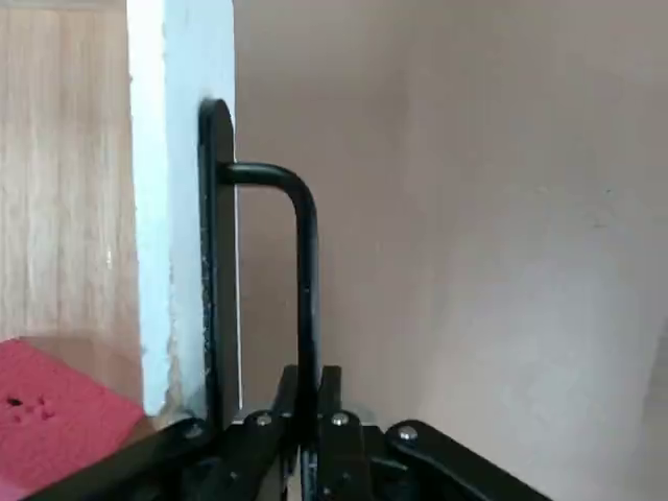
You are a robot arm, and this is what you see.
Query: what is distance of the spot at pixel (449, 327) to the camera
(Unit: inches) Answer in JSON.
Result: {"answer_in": 11.9}
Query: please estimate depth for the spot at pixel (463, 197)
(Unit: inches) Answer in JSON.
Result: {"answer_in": 11.6}
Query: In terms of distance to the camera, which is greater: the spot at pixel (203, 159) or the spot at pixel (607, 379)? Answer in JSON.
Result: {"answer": "spot at pixel (607, 379)"}
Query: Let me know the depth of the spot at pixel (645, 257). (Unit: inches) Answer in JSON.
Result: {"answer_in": 12.1}
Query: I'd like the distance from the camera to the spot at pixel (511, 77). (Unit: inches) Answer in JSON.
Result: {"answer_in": 11.5}
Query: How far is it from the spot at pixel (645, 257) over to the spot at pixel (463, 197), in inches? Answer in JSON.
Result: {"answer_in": 5.9}
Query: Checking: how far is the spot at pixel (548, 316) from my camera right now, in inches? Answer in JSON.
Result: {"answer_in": 12.1}
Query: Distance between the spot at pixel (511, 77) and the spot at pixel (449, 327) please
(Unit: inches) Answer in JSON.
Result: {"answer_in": 7.4}
